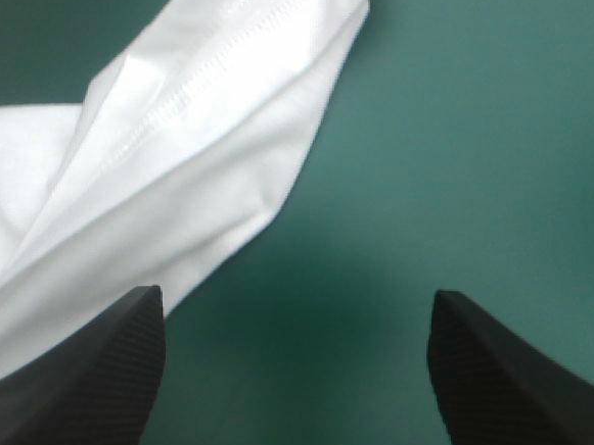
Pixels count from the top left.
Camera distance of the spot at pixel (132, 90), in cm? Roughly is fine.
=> 18 cm
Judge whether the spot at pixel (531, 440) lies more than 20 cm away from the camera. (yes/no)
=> no
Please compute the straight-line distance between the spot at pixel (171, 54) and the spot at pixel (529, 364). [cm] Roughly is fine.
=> 15 cm
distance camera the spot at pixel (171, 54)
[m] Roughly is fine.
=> 0.18 m
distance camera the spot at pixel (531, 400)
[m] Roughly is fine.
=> 0.08 m
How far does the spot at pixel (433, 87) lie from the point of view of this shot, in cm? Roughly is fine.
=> 20 cm
